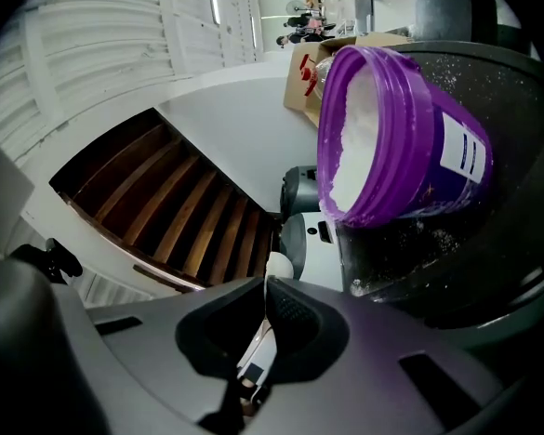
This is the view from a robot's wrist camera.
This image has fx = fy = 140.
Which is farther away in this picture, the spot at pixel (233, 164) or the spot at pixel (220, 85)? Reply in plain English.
My answer is the spot at pixel (233, 164).
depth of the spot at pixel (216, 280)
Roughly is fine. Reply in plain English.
The spot at pixel (216, 280) sits about 1.2 m away.
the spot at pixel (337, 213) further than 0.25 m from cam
no
